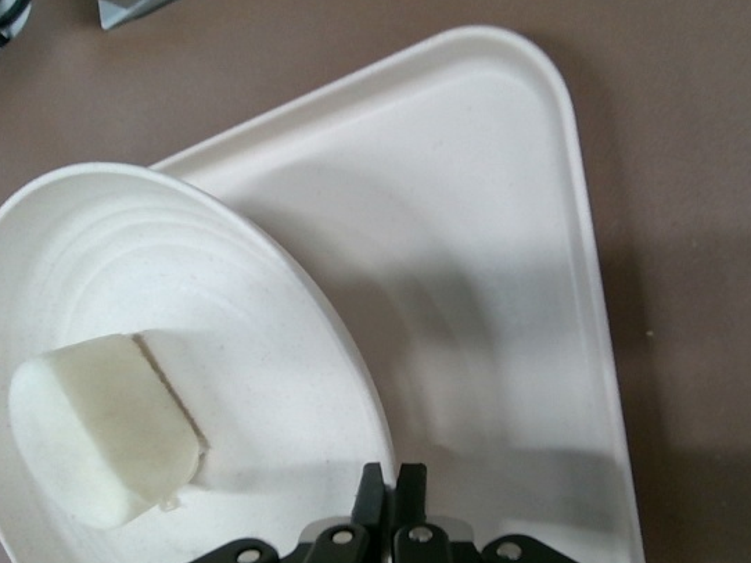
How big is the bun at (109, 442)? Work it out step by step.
Physical size ≈ 6.1 cm
Edge pixels: (55, 349), (148, 509)
Size in the image = √((148 - 55)² + (509 - 349)²) = 185 px
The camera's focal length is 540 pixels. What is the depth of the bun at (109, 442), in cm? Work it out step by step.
Depth = focal length × physical size / size in the image = 540 × 6.1 / 185 = 17.8 cm
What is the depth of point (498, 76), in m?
0.160
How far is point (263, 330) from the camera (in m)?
0.176
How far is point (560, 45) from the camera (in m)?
0.154
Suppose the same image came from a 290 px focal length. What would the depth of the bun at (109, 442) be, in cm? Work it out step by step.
Depth = focal length × physical size / size in the image = 290 × 6.1 / 185 = 9.6 cm
